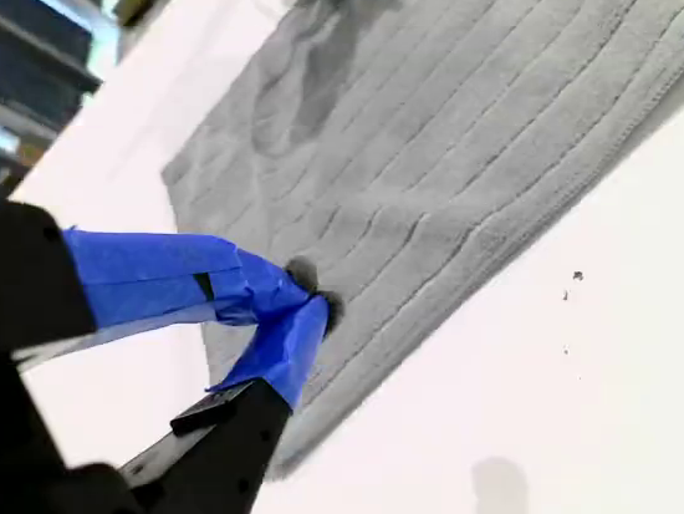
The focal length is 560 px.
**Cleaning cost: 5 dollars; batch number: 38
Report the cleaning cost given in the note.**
The cleaning cost is 5 dollars.

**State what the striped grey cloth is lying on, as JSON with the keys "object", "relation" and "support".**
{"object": "grey cloth", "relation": "on", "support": "white surface"}

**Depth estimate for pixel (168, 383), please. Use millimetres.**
Maybe 321 millimeters.

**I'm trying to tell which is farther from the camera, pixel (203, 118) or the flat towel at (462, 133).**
That would be pixel (203, 118).

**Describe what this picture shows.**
A black gripper with blue-wrapped fingers reaches over a grey ribbed cloth spread on a white surface with a few small dark specks on it.

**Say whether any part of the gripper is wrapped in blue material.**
Yes, its fingers are.

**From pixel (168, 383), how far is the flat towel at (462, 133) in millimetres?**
It's about 210 millimeters.

